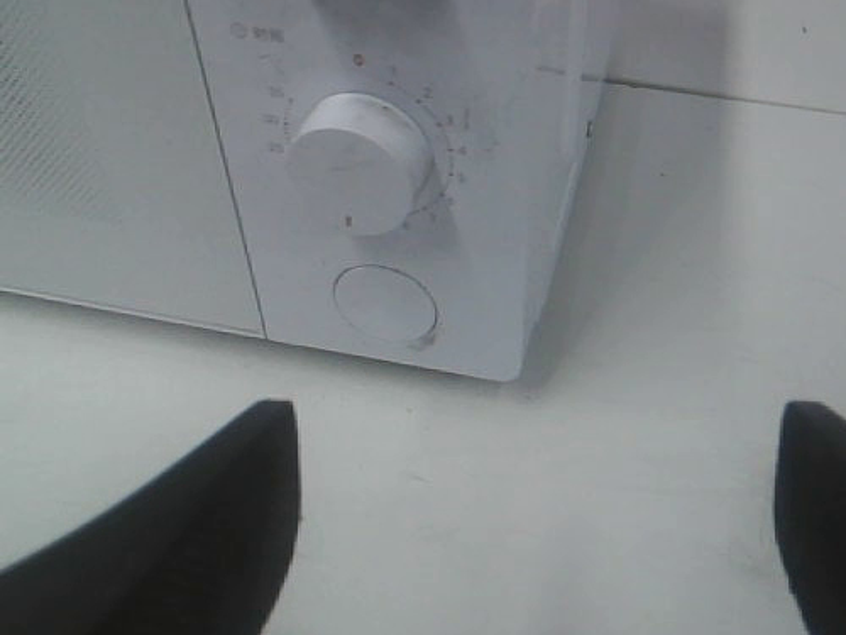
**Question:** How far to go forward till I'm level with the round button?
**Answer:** 156 mm

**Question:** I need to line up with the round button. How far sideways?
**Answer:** 49 mm left

